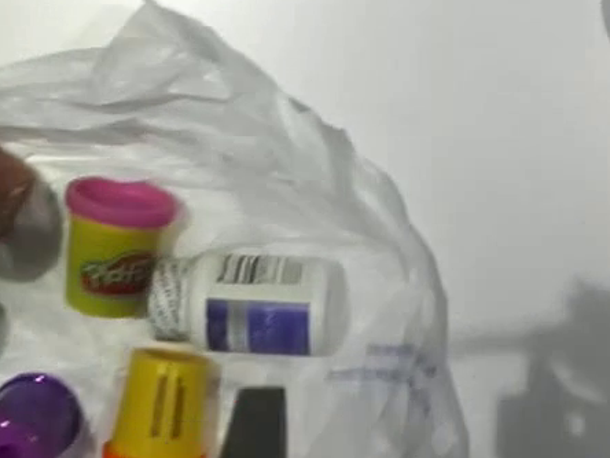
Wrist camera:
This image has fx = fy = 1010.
> depth of the white bottle @ 264,304
[meters] Just the number.
0.456
> Distance of the yellow tub @ 161,411 from the lens (meters)? Just the number.
0.478
> distance camera the pink-lidded tub @ 118,259
[meters] Just the number.
0.470
> How long would a straight line from the white bottle @ 264,304 to the pink-lidded tub @ 118,259 be (meters)? Just the number.
0.071
> So how far away from us is the purple container @ 21,442 in this picture (meters)? Just the number.
0.468
> Give me the depth of the spot at 364,91. [meters] Just the number.
0.490
> Find the depth of the spot at 183,259. [meters] Just the number.
0.477
